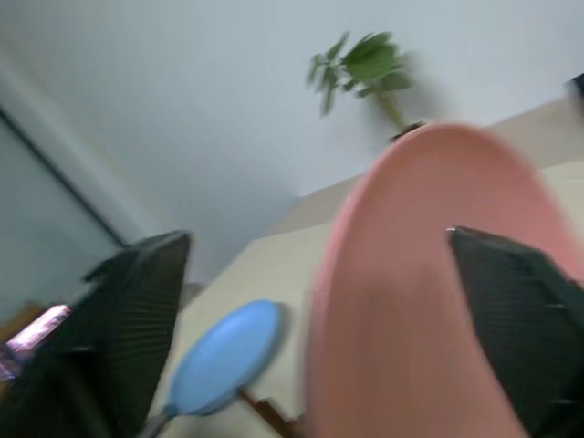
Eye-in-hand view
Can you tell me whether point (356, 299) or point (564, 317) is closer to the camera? point (564, 317)
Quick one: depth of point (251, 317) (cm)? 55.6 cm
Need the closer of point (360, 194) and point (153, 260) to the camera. point (153, 260)
